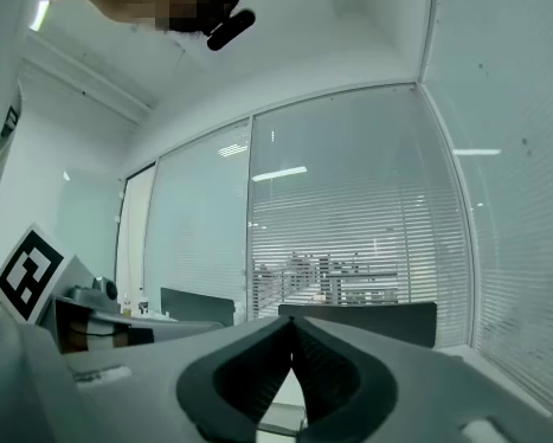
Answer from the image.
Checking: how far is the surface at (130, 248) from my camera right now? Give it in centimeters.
I'd say 178.8 cm.
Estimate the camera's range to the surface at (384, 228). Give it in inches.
32.0 in.
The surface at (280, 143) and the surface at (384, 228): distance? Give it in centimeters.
Looks like 84.9 cm.
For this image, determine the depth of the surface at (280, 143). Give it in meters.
Estimated at 1.181 m.
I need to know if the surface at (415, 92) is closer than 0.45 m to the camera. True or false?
false
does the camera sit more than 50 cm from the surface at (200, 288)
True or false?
true
